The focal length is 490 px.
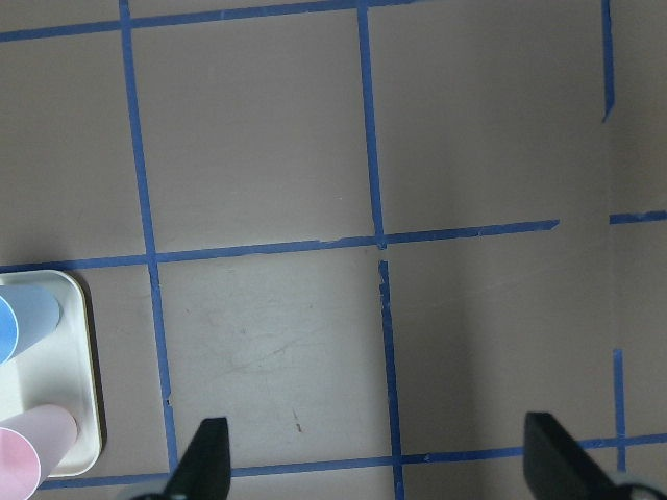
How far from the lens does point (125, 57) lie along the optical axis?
1.606ft

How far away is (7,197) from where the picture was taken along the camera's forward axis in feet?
1.658

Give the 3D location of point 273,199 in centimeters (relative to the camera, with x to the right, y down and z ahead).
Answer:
(-7.0, -5.3, 50.4)

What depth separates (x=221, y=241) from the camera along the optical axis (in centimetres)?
50.9

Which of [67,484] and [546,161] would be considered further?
[67,484]

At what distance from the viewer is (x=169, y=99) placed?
19.45 inches

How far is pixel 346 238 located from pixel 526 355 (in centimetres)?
22.9

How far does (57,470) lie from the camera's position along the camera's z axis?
52.0cm

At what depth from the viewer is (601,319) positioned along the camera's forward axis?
0.514 m

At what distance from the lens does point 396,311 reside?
1.689 ft

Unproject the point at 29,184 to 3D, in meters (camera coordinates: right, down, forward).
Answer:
(-0.324, -0.068, 0.504)

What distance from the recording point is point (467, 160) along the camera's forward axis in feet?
1.636

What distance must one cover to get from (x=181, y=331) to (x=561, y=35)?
493 mm

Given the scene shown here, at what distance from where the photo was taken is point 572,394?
522 millimetres

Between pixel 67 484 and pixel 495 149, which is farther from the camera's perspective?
pixel 67 484

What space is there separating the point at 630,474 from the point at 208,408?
1.521 feet

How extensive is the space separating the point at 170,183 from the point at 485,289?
345 millimetres

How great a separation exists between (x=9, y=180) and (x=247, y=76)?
27.0 cm

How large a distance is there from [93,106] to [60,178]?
82 millimetres

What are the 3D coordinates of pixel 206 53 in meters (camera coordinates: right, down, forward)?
(-0.135, -0.198, 0.489)
